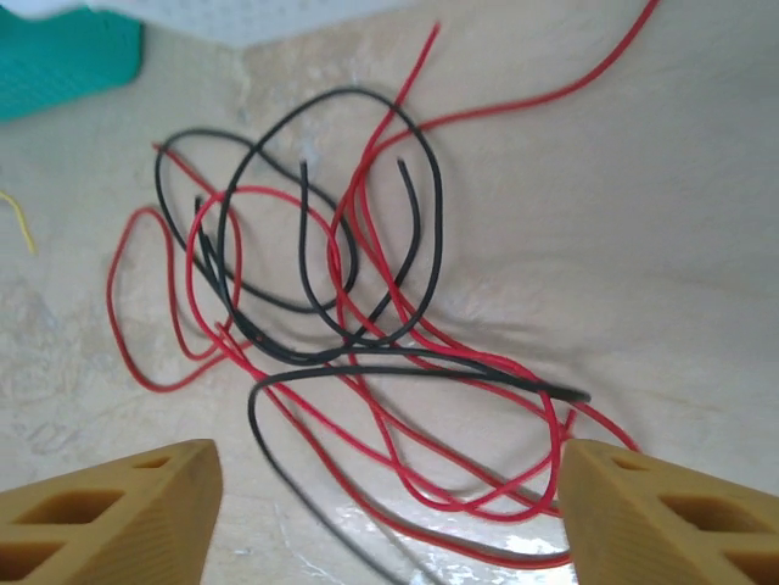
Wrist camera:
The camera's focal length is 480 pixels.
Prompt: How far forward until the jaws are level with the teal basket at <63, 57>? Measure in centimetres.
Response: 21.6cm.

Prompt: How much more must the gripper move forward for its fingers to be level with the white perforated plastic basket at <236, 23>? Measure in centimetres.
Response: 19.5cm.

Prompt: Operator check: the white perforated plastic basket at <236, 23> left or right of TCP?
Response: Left.

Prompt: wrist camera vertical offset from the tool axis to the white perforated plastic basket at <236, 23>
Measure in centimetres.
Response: 8.4cm up.

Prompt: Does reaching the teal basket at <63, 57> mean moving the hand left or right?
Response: Left.

